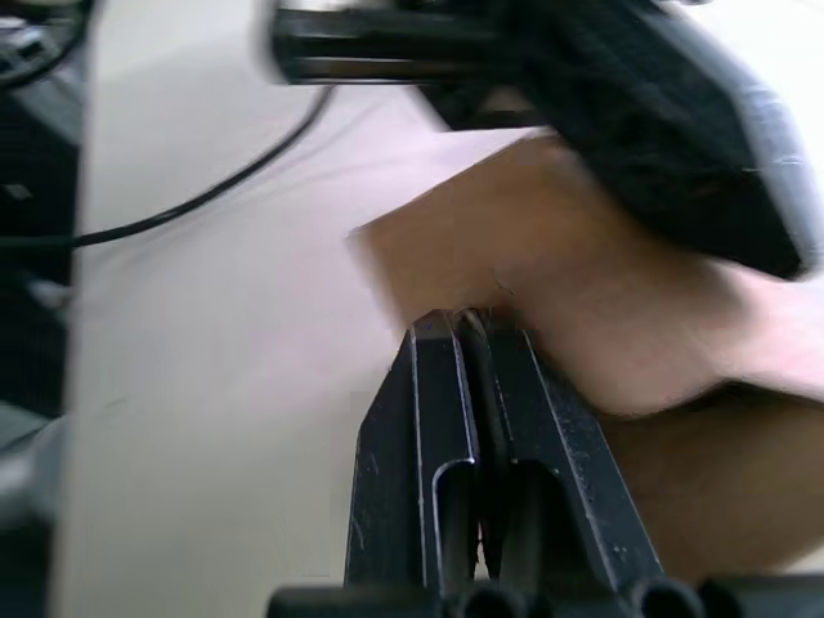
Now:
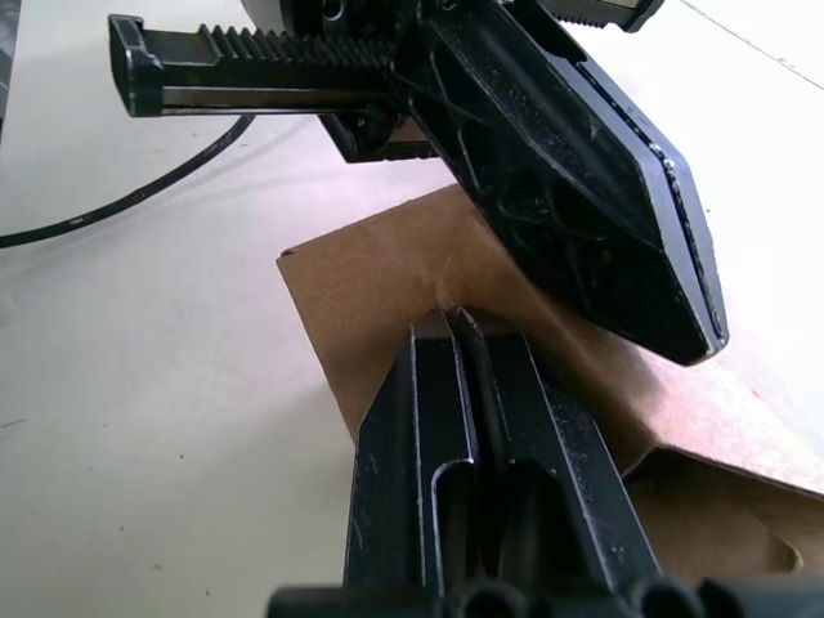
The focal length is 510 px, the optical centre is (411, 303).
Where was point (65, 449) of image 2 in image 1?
[168, 423]
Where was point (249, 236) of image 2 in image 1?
[328, 222]
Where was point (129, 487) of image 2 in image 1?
[228, 457]
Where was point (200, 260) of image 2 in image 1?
[283, 246]
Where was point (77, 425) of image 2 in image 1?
[178, 401]
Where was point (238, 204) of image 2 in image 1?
[316, 192]
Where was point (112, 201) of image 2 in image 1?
[199, 195]
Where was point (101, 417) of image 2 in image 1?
[199, 393]
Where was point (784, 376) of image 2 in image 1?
out of view
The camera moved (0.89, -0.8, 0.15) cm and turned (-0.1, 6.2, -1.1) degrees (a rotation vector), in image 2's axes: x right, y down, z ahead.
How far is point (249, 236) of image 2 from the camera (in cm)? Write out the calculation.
In image 1: (328, 222)
Lens distortion: small
With the camera's turn undone = (328, 222) rotated by (0.1, -6.2, 1.1) degrees = (272, 217)
Shift in x = 272 - 249 = 23 px
Pixels from centre = 272 - 411 = -139 px
Depth = (focal length × move right - pixels from centre × move ahead) / shift = (510 × 0.89 - (-139) × 0.15) / 23 = (453.9 - (-20.85)) / 23 = 474.75 / 23 = 20.6 cm
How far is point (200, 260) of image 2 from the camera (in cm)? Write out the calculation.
In image 1: (283, 246)
Lens distortion: small
With the camera's turn undone = (283, 246) rotated by (0.1, -6.2, 1.1) degrees = (224, 240)
Shift in x = 224 - 200 = 24 px
Pixels from centre = 224 - 411 = -187 px
Depth = (focal length × move right - pixels from centre × move ahead) / shift = (510 × 0.89 - (-187) × 0.15) / 24 = (453.9 - (-28.05)) / 24 = 481.95 / 24 = 20.1 cm
